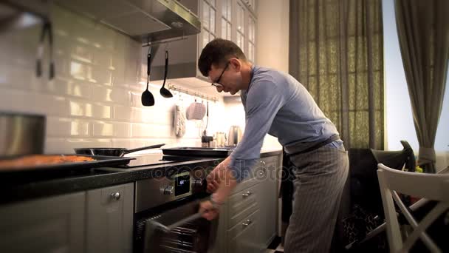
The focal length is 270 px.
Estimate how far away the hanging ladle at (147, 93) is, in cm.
173.2
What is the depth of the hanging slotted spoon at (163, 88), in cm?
179.8
